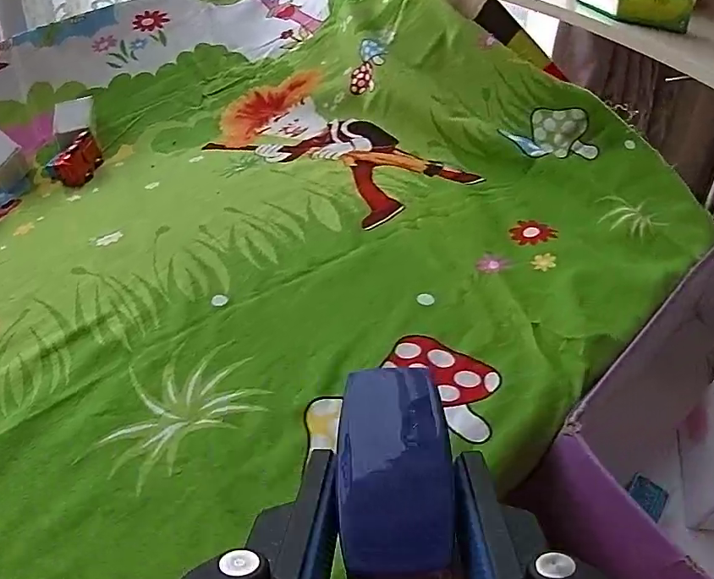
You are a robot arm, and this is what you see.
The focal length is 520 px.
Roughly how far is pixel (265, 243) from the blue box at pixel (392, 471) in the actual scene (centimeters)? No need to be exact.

Roughly 27 centimetres.

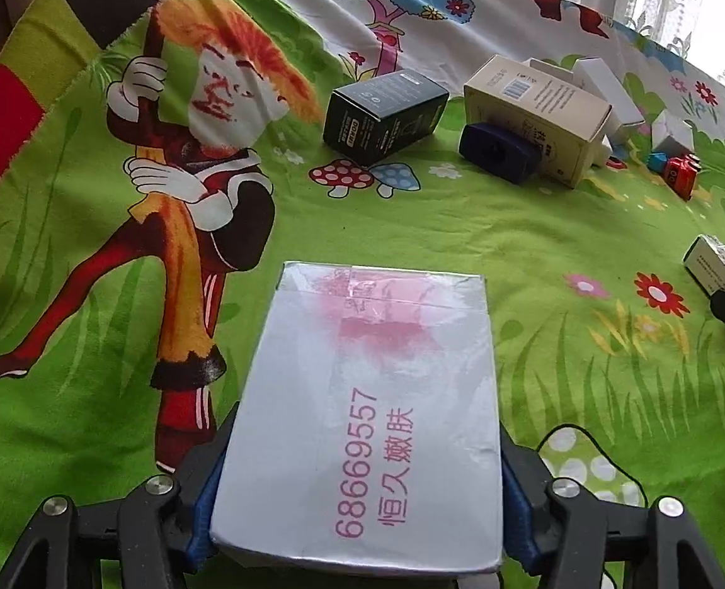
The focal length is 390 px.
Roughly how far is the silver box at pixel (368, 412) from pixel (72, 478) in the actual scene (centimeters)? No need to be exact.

Roughly 9 centimetres.

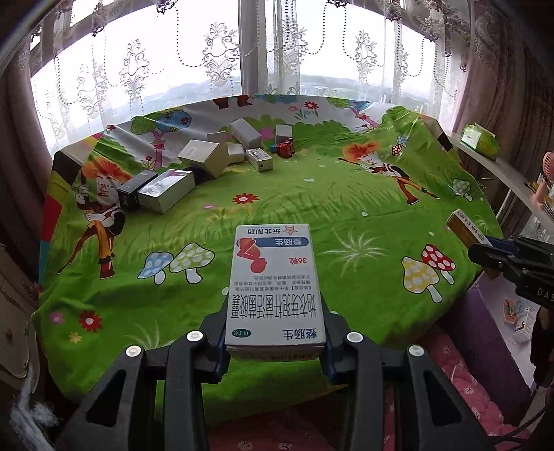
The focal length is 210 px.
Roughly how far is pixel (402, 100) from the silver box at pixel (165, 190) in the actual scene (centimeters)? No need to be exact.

Roughly 86 centimetres.

